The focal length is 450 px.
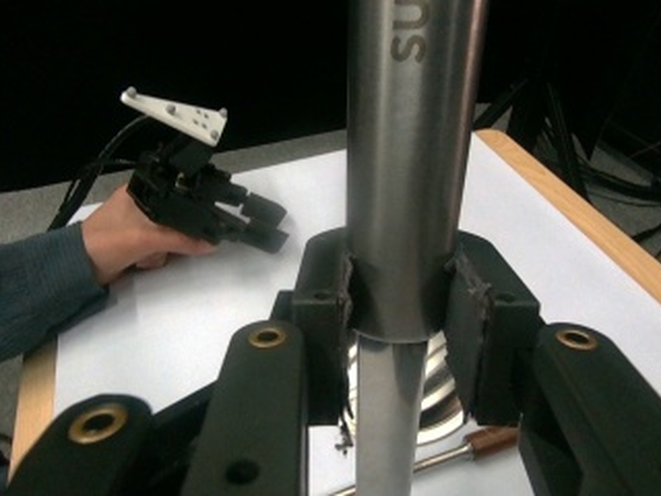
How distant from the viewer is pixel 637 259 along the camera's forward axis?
0.448 metres

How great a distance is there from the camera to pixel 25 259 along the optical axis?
364 millimetres

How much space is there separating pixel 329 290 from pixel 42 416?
1.206 ft

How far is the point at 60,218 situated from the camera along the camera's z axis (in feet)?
1.356

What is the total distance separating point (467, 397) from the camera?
3.20 inches

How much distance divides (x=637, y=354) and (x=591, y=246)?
12.2 cm

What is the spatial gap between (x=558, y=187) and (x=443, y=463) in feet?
1.235

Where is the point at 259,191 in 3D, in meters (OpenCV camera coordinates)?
(-0.080, -0.065, 0.515)

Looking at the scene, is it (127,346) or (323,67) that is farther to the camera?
(323,67)

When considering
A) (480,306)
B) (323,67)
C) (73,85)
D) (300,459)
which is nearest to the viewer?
(300,459)

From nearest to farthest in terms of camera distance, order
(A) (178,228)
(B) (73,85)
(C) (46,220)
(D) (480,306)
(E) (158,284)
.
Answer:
(D) (480,306) < (A) (178,228) < (E) (158,284) < (B) (73,85) < (C) (46,220)

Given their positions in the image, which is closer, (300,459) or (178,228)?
(300,459)

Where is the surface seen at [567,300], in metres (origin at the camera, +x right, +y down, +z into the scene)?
(0.212, 0.047, 0.392)

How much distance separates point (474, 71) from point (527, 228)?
423mm

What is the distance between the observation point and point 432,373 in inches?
13.67

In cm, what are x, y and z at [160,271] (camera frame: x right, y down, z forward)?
(-16.2, 2.3, 43.6)

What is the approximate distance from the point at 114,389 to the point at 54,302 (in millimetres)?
87

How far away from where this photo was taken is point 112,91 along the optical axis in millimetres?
1160

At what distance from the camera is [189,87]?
121.9 cm

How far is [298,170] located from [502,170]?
0.244m

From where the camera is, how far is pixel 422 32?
7.1 centimetres

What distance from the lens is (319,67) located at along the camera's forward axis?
1.304 metres

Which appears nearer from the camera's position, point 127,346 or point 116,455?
point 116,455
